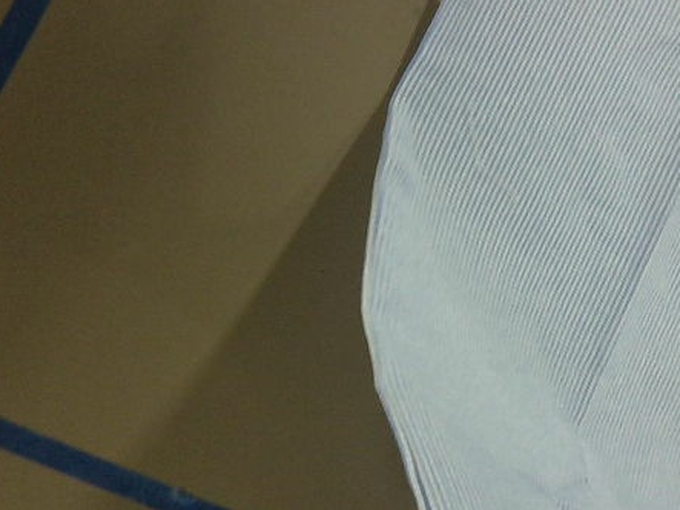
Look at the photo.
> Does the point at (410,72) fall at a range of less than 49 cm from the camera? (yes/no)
yes
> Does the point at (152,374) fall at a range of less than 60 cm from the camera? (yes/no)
yes
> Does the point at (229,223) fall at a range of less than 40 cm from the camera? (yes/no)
yes
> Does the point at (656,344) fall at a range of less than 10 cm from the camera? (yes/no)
no
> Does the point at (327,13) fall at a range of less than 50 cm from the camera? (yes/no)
yes
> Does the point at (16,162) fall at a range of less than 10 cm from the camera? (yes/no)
no
